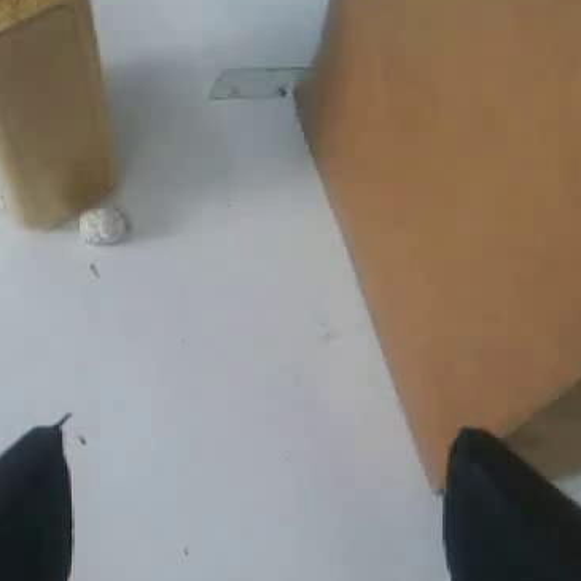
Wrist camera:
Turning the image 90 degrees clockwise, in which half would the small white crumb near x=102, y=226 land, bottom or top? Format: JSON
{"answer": "top"}

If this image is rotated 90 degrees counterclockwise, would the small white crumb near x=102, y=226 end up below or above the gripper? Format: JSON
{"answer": "below"}

